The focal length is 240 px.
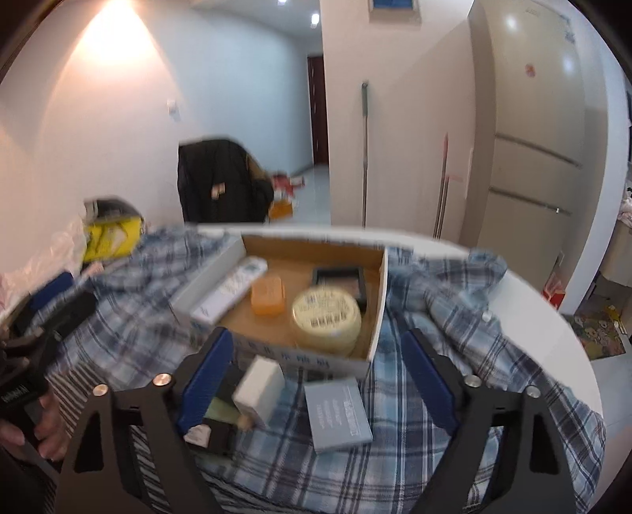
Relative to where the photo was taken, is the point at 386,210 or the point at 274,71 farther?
the point at 274,71

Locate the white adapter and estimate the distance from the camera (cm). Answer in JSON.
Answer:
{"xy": [259, 386], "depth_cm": 17.3}

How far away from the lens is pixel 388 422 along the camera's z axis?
0.17 metres

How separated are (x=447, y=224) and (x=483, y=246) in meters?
0.50

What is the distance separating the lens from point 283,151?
3.30m

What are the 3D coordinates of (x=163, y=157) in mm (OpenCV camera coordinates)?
(-1236, -872, 1567)

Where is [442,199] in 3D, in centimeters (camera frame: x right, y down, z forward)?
(69.8, -35.3, 116.9)

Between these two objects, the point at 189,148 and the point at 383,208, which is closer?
the point at 189,148

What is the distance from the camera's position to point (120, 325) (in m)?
0.28

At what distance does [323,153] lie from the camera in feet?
13.42

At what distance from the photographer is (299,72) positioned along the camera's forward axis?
310.8 cm

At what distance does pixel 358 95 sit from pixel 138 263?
1477 mm

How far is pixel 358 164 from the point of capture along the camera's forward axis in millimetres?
1482

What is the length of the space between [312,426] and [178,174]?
162.2 cm

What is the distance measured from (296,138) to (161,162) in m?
2.51

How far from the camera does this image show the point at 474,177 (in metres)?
1.11

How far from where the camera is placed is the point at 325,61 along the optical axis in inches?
45.58

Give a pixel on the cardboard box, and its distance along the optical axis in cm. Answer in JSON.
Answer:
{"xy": [377, 312], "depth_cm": 25.0}

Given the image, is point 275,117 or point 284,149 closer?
point 275,117
